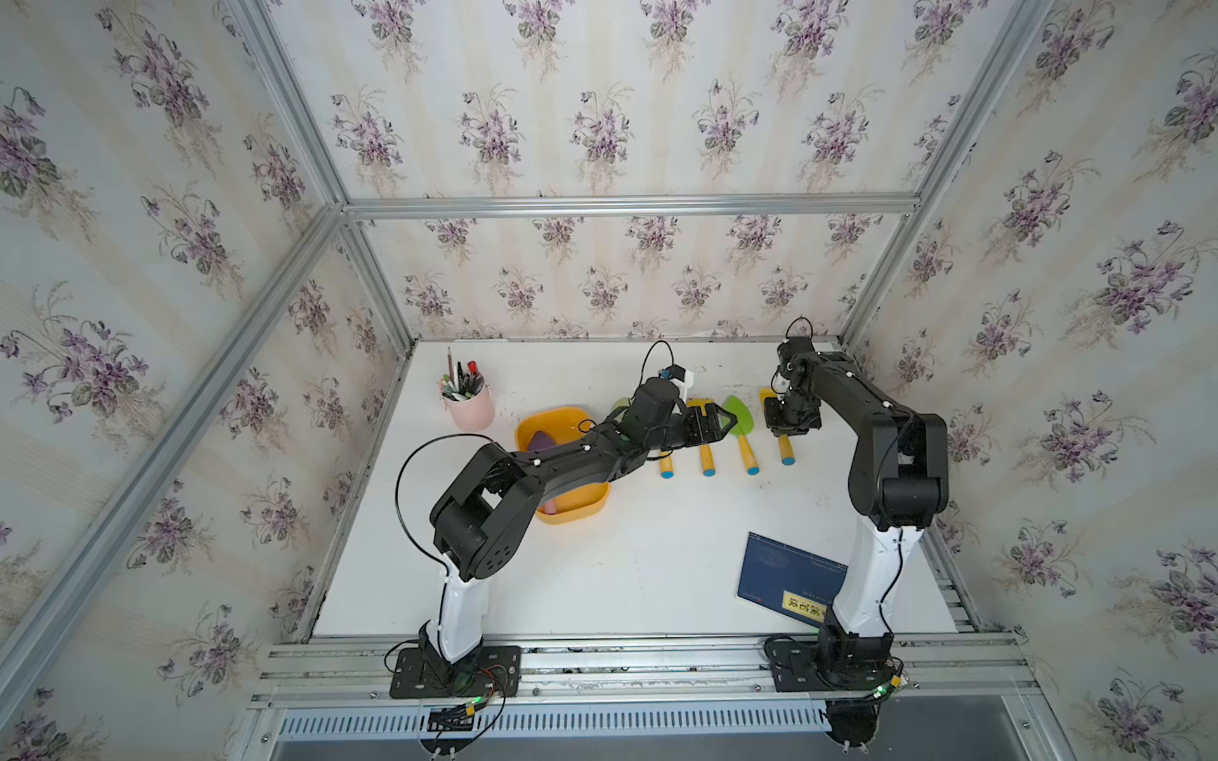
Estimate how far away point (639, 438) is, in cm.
70.9
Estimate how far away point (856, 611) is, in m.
0.632
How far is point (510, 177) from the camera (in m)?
0.944
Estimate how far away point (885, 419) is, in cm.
56.2
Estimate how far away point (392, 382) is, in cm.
120.1
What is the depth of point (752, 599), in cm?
81.1
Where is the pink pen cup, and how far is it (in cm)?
(465, 395), 95.8 cm
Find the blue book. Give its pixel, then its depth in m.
(802, 584), 0.836 m
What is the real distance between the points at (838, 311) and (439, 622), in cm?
114.8
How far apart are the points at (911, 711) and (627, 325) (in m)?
0.944
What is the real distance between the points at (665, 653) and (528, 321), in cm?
82.8
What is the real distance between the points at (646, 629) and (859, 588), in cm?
35.6
